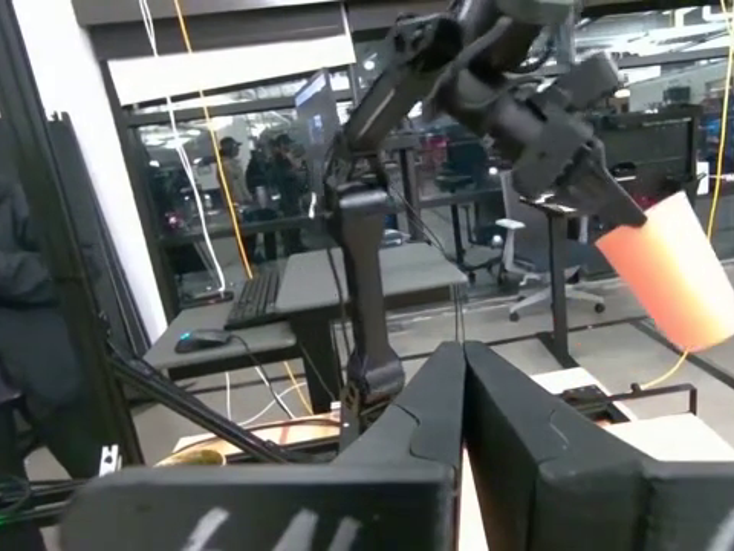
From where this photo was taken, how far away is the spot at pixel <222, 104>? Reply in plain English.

The spot at pixel <222, 104> lies at roughly 354.2 centimeters from the camera.

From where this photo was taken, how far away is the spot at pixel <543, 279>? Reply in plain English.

The spot at pixel <543, 279> lies at roughly 352.3 centimeters from the camera.

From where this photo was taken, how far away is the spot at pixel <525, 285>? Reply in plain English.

The spot at pixel <525, 285> lies at roughly 370.8 centimeters from the camera.

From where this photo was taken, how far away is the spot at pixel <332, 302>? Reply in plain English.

The spot at pixel <332, 302> lies at roughly 118.4 centimeters from the camera.

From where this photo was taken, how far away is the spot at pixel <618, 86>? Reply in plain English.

The spot at pixel <618, 86> lies at roughly 41.0 centimeters from the camera.

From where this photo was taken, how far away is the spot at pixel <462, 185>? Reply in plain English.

The spot at pixel <462, 185> lies at roughly 380.2 centimeters from the camera.

